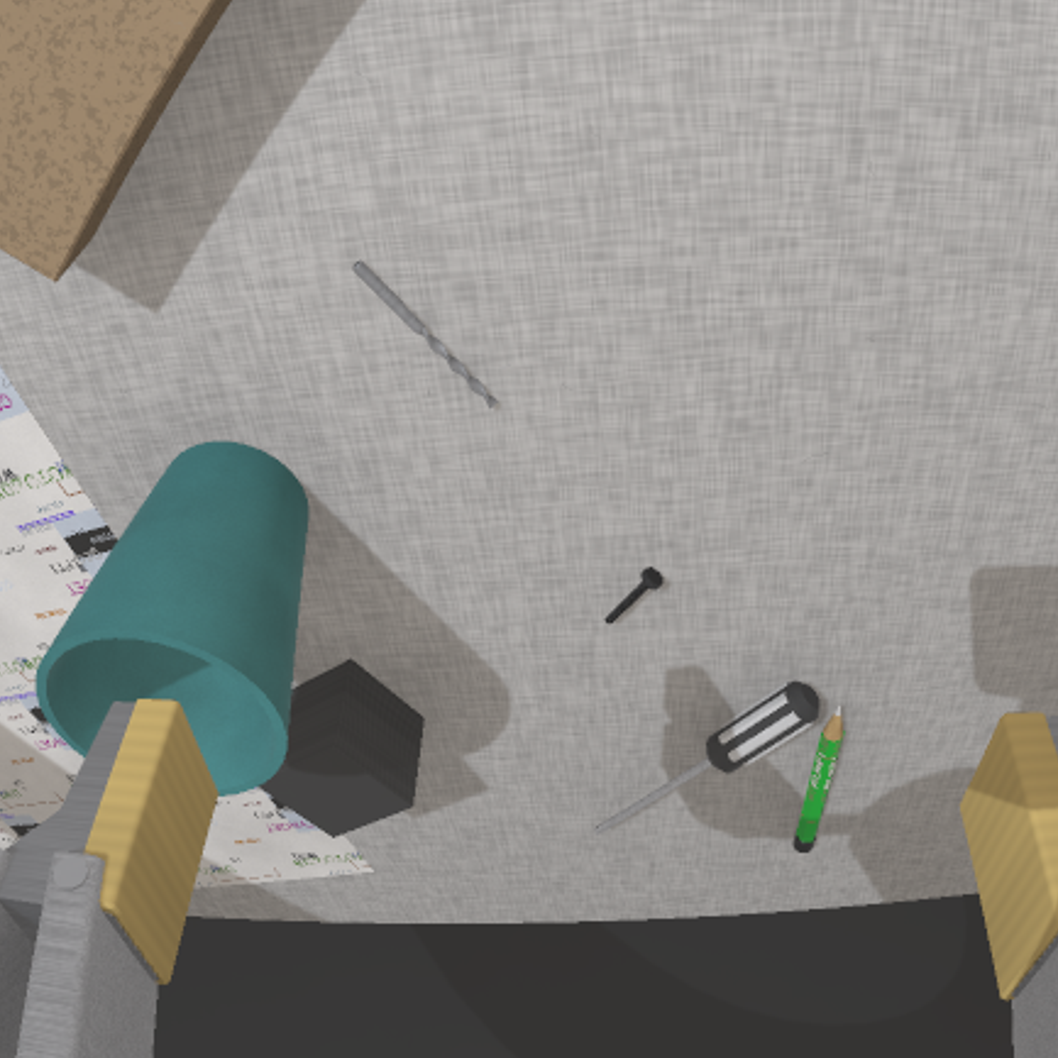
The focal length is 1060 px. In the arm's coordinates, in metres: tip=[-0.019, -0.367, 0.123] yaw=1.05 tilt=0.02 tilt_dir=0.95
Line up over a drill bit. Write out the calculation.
Drill bit: at (419, 326)
Where the gripper would land: (586, 238)
Offset right in the image: about -0.043 m
Offset up in the image: about -0.024 m
Image right, in the arm's axes = (cos(yaw), sin(yaw)) = (cos(1.05), sin(1.05)) = (0.498, 0.867)
Image up, in the arm's axes = (-sin(yaw), cos(yaw)) = (-0.867, 0.498)
Move = offset right * image right + offset up * image up = -0.043 * (0.498, 0.867) + (-0.024) * (-0.867, 0.498) = (-0.001, -0.049) m
Goal = tip + move = (-0.019, -0.367) + (-0.001, -0.049) = (-0.020, -0.416) m
Distance to move = sqrt((-0.001)^2 + (-0.049)^2) = 0.049 m
Lined up before the move (within 0.02 m)? 0.049 >= 0.02, so no
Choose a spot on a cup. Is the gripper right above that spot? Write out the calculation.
Cup: at (199, 599)
Where the gripper would land: (586, 238)
Offset right in the image: about -0.093 m
Offset up in the image: about -0.058 m
Image right, in the arm's axes = (cos(yaw), sin(yaw)) = (cos(1.05), sin(1.05)) = (0.498, 0.867)
Image up, in the arm's axes = (-sin(yaw), cos(yaw)) = (-0.867, 0.498)
Move = offset right * image right + offset up * image up = -0.093 * (0.498, 0.867) + (-0.058) * (-0.867, 0.498) = (0.004, -0.110) m
Goal = tip + move = (-0.019, -0.367) + (0.004, -0.110) = (-0.015, -0.477) m
Distance to move = sqrt(0.004^2 + (-0.110)^2) = 0.110 m
Lined up (within 0.02 m)? 0.110 >= 0.02, so no
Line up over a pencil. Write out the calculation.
Pencil: at (819, 783)
Where the gripper would land: (586, 238)
Offset right in the image: about 0.091 m
Offset up in the image: about -0.219 m
Image right, in the arm's axes = (cos(yaw), sin(yaw)) = (cos(1.05), sin(1.05)) = (0.498, 0.867)
Image up, in the arm's axes = (-sin(yaw), cos(yaw)) = (-0.867, 0.498)
Move = offset right * image right + offset up * image up = 0.091 * (0.498, 0.867) + (-0.219) * (-0.867, 0.498) = (0.235, -0.030) m
Goal = tip + move = (-0.019, -0.367) + (0.235, -0.030) = (0.216, -0.397) m
Distance to move = sqrt(0.235^2 + (-0.030)^2) = 0.237 m
Lined up before the move (within 0.02 m)? 0.237 >= 0.02, so no
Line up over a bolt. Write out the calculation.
Bolt: at (648, 582)
Where the gripper would land: (586, 238)
Offset right in the image: about 0.019 m
Offset up in the image: about -0.112 m
Image right, in the arm's axes = (cos(yaw), sin(yaw)) = (cos(1.05), sin(1.05)) = (0.498, 0.867)
Image up, in the arm's axes = (-sin(yaw), cos(yaw)) = (-0.867, 0.498)
Move = offset right * image right + offset up * image up = 0.019 * (0.498, 0.867) + (-0.112) * (-0.867, 0.498) = (0.107, -0.039) m
Goal = tip + move = (-0.019, -0.367) + (0.107, -0.039) = (0.088, -0.406) m
Distance to move = sqrt(0.107^2 + (-0.039)^2) = 0.114 m
Lined up before the move (within 0.02 m)? 0.114 >= 0.02, so no
